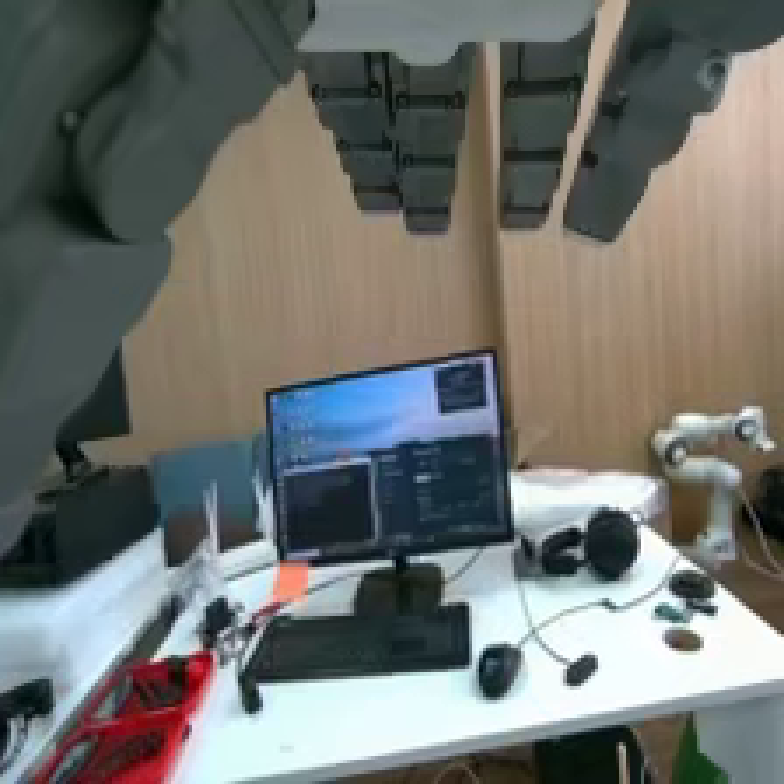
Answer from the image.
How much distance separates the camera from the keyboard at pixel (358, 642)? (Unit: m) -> Roughly 0.942 m
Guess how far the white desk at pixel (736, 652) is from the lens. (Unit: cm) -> Roughly 78.0 cm
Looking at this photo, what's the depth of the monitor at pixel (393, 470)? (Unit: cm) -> Roughly 108.1 cm
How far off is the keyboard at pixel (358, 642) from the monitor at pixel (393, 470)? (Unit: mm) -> Roughly 284 mm
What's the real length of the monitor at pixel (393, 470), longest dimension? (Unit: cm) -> Roughly 54.1 cm
